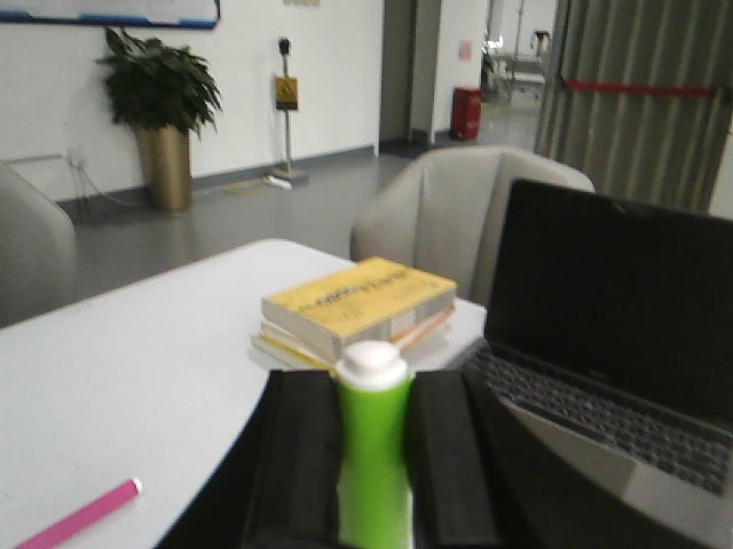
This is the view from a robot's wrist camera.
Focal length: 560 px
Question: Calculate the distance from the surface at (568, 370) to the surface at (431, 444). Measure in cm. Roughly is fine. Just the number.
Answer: 62

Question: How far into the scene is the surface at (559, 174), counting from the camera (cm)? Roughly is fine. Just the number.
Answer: 104

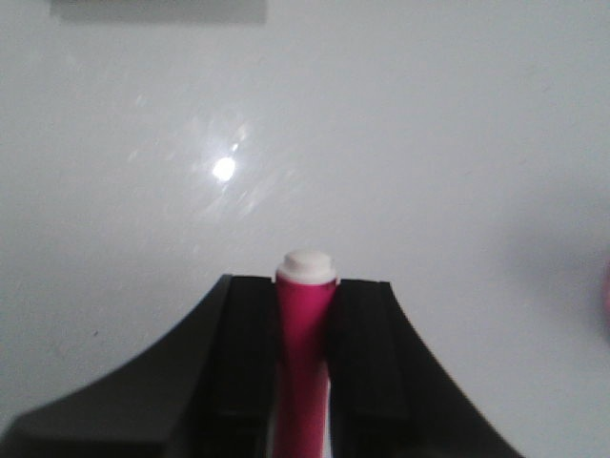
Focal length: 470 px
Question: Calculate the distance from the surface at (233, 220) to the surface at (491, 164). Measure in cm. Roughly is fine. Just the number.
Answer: 17

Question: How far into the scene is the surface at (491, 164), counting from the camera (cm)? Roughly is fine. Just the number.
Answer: 31

